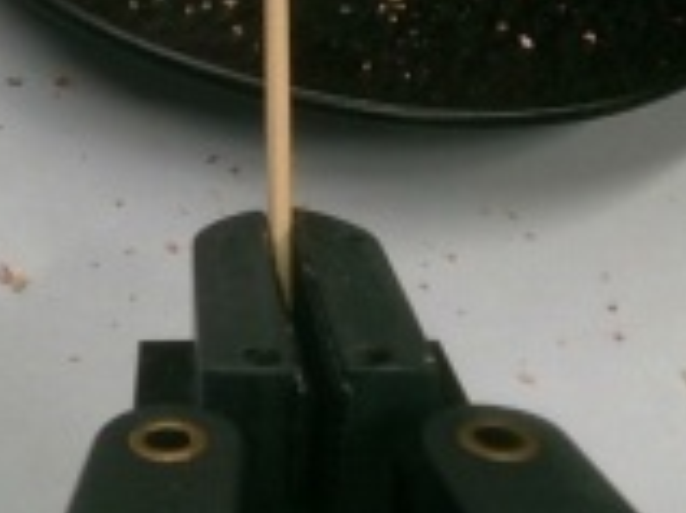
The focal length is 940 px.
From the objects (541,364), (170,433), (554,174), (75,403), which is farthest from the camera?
(554,174)

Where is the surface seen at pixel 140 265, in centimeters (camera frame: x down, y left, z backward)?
(0.1, 3.5, -15.6)

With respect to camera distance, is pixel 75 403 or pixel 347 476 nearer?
pixel 347 476

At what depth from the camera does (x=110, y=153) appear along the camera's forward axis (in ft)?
0.55

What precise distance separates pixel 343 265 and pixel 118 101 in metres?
0.10

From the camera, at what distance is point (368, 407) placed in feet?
0.26

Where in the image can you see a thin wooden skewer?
[273,23]

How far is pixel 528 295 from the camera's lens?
6.83 inches

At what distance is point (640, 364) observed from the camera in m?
0.17

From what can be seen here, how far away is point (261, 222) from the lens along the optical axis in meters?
0.11

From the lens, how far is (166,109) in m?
0.18

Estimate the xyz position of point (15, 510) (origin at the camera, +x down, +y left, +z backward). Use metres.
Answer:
(0.036, 0.046, -0.127)

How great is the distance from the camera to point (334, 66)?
16.9cm

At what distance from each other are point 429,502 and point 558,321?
10.5 cm

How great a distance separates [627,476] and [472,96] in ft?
0.22

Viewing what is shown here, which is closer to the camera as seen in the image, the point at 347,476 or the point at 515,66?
the point at 347,476

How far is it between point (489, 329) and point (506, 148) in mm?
44

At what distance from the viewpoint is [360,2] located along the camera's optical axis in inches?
7.59
